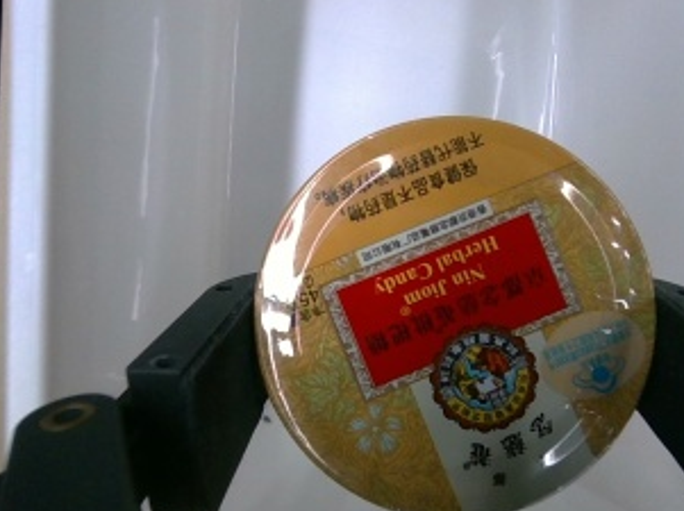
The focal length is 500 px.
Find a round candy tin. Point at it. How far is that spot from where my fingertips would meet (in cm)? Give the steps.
Where the fingertips would meet: at (435, 294), depth ≈ 11.2 cm
Round candy tin: at (455, 305), depth ≈ 8.1 cm
Ahead = object depth - fingertip depth = 8.1 - 11.2 = -3.1 cm
Right of the fingertips ≈ 0.1 cm
Down from the fingertips ≈ 0.0 cm
Total distance = √(ahead² + right² + down²) = √((-3.1)² + 0.1² + 0.0²) = 3.1 cm
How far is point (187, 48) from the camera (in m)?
0.22
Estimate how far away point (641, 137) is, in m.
0.25
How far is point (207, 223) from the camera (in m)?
0.23
